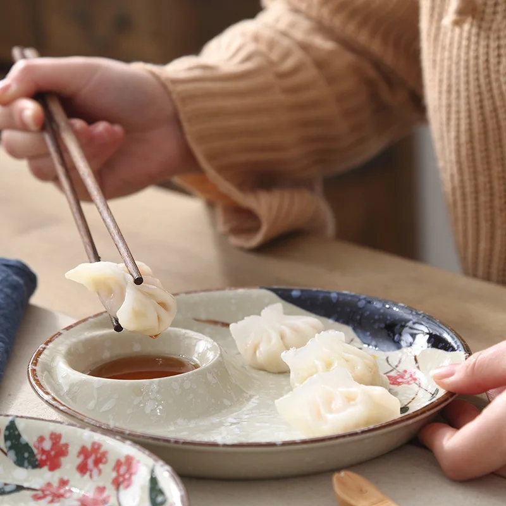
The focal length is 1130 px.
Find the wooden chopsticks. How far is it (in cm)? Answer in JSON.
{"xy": [85, 173], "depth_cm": 69.3}
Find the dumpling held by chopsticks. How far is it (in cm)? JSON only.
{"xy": [128, 296], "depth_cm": 57.8}
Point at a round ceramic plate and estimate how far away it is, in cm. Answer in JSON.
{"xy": [240, 392], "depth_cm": 58.3}
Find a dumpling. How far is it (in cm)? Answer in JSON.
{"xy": [336, 404], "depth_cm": 53.0}
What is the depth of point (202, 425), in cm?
55.0
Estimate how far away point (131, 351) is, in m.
0.618
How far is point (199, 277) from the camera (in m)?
0.828
